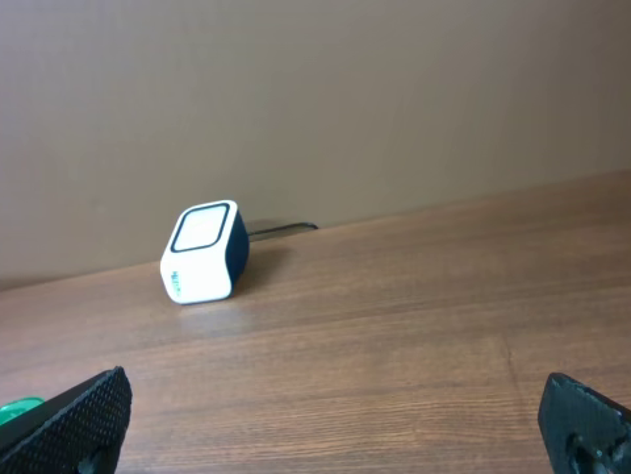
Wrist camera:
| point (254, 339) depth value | 44.2 centimeters |
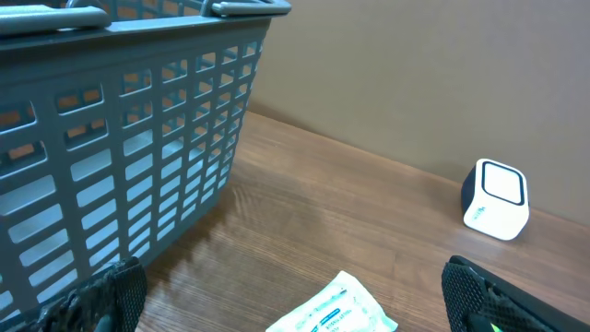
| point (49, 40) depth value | 12.2 centimeters |
